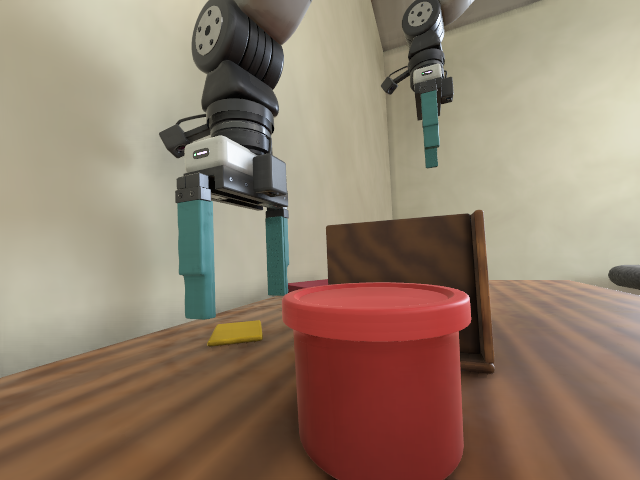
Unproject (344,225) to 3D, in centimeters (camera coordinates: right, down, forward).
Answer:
(1.9, -1.1, 20.1)

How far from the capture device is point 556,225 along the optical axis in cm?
194.7

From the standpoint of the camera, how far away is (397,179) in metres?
2.399

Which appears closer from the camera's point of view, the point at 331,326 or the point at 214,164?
the point at 331,326

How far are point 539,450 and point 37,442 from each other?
0.637ft

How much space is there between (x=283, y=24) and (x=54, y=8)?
208 mm

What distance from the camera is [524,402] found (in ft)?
0.403

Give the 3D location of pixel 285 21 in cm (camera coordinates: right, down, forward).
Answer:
(-3.5, -22.1, 26.8)

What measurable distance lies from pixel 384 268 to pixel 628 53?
9.706 feet

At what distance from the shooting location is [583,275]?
187.9 cm

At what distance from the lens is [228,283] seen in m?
0.428

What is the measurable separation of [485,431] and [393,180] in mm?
2465

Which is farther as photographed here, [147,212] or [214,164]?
[147,212]

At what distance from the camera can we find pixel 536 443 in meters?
0.097

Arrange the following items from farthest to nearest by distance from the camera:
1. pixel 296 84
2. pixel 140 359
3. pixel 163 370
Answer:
1. pixel 296 84
2. pixel 140 359
3. pixel 163 370

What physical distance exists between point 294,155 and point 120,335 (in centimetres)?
52.5

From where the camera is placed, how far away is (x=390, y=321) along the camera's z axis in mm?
76

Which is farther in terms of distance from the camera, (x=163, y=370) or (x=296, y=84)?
(x=296, y=84)

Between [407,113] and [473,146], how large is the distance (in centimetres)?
63.7

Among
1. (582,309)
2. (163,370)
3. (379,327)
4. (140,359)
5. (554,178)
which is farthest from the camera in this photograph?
(554,178)

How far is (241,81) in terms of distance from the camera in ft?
0.822

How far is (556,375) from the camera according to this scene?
0.147 m

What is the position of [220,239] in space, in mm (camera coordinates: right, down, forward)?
(-157, -1, 418)
